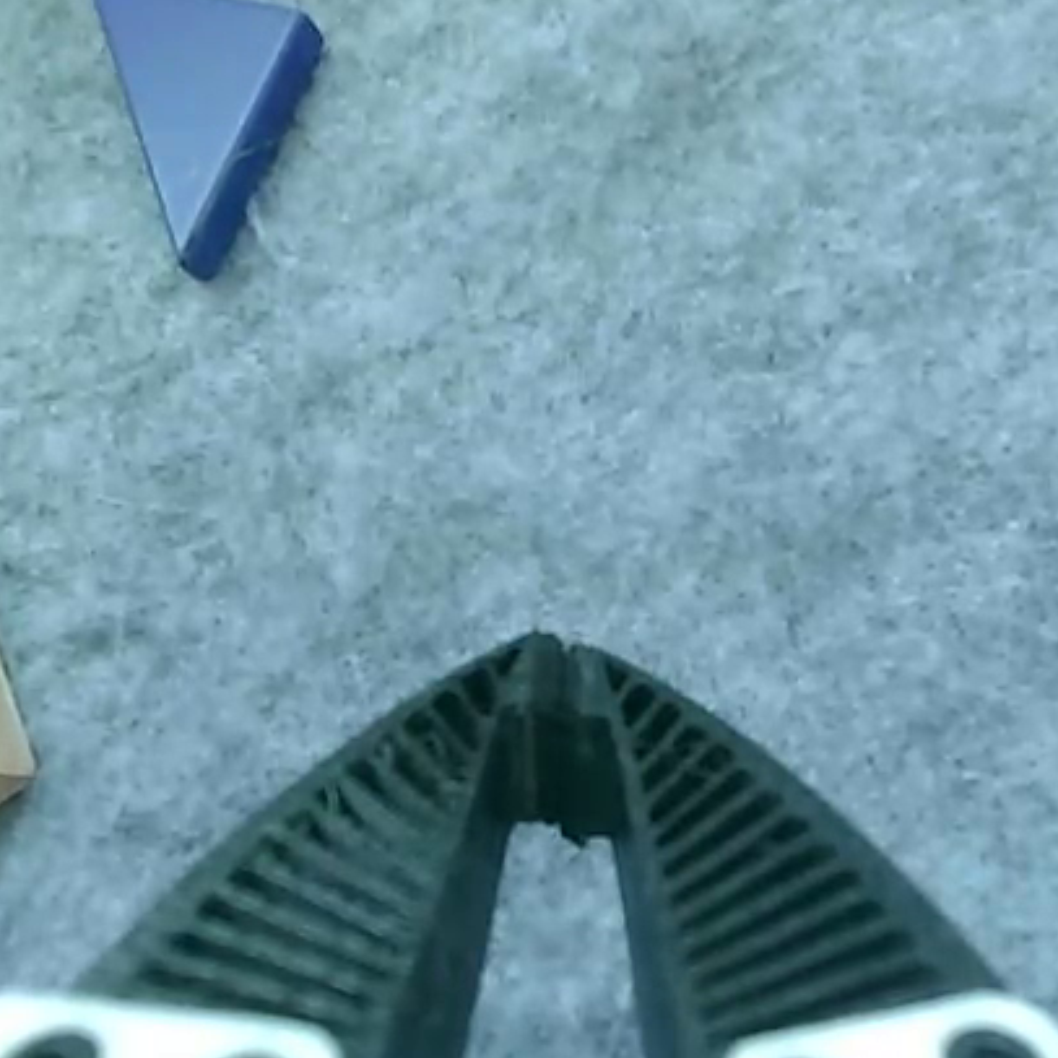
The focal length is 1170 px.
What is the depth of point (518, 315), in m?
0.175
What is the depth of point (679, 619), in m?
0.155
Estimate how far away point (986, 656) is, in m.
0.145
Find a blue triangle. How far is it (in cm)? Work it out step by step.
Pixel: (214, 68)
Edge pixels: (136, 130), (316, 70)
Size in pixels = sqrt((316 - 136)**2 + (130 - 70)**2) = 190 px
Actual size ~ 3.1 cm
Distance = focal length * actual size / size in pixels = 1170 * 3.1 / 190 = 19.1 cm
